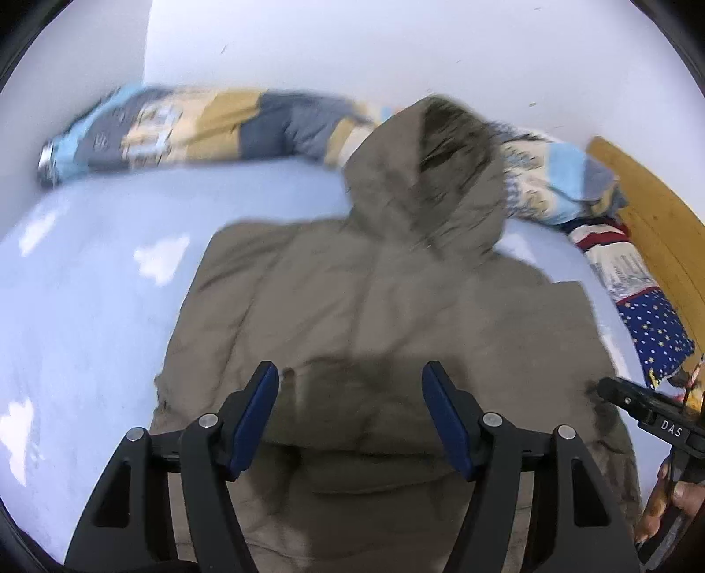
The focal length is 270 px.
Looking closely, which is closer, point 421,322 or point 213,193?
point 421,322

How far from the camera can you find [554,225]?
0.640m

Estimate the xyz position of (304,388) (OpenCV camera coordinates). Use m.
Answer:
(-0.024, 0.048, 0.134)

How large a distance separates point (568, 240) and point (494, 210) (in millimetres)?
509

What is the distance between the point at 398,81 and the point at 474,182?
0.665 meters

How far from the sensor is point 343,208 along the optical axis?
405 mm

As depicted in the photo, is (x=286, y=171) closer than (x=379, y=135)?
No

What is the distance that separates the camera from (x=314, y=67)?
656 millimetres

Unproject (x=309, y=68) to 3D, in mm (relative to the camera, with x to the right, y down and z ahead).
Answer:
(-137, -750, 657)

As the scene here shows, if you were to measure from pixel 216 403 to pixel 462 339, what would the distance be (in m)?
0.155

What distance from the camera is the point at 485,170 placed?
336 millimetres

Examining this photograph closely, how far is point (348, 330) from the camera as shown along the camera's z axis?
15.6cm

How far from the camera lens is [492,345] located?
0.170 m

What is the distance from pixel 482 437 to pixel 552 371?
0.168 metres

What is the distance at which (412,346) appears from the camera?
6.07 inches

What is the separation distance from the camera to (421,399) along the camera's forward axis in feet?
0.446

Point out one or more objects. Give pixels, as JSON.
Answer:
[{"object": "blue sheet", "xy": [88, 309]}]

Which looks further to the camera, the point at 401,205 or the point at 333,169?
the point at 333,169
